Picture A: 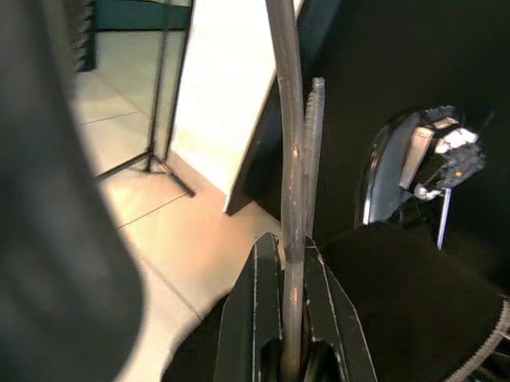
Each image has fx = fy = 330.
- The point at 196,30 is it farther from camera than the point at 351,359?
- Yes
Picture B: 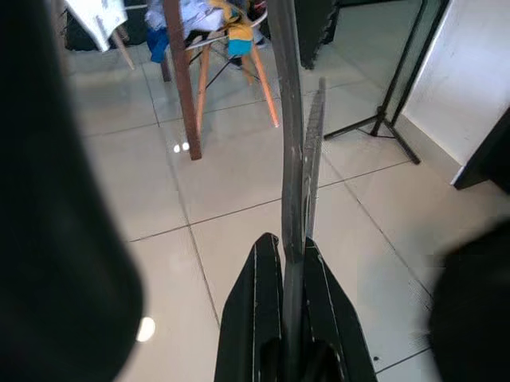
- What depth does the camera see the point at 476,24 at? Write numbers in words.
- Thirty-nine inches
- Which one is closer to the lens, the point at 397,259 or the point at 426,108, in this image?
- The point at 397,259
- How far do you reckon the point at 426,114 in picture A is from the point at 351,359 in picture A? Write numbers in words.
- Twenty-three inches
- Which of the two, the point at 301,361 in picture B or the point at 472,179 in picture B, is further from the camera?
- The point at 472,179 in picture B
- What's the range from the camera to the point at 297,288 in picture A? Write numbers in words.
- Three inches
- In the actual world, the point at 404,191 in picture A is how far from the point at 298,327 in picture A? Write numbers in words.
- Twenty-three inches
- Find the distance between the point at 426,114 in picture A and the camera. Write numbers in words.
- Twenty-two inches
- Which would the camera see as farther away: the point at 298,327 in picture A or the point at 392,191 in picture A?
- The point at 392,191 in picture A
